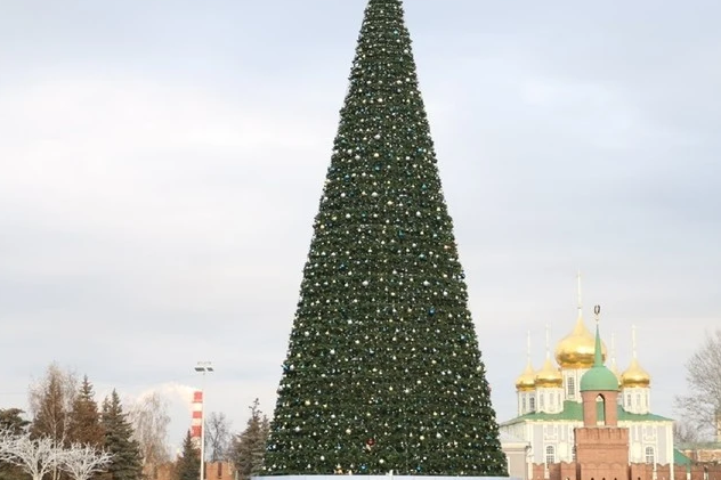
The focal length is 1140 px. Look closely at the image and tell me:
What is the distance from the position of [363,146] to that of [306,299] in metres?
6.54

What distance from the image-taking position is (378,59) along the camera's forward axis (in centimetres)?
4703

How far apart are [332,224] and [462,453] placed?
10.1 metres

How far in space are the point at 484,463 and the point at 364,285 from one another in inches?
328

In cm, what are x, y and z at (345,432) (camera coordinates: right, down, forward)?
(-57, 718, 4285)

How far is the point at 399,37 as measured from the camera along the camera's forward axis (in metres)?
47.6

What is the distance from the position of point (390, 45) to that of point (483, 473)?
17789 millimetres

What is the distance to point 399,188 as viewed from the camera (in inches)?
1782

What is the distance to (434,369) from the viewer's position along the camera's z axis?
43629mm

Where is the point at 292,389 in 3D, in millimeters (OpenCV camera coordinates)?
(-2584, 5688, 43741)

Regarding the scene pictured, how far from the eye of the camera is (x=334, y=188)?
149 ft

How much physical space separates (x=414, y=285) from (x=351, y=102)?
816 cm

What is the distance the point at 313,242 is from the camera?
149 ft

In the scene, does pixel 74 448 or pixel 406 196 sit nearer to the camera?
pixel 406 196

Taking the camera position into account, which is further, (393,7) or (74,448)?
(74,448)

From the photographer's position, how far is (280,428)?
144ft

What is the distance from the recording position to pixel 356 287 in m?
44.0

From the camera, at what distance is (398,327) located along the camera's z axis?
43605 millimetres

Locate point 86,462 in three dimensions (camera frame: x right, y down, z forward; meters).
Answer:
(-17.60, 14.25, 73.95)

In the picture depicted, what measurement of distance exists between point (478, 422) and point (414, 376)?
3355 millimetres

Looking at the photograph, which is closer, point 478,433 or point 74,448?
point 478,433
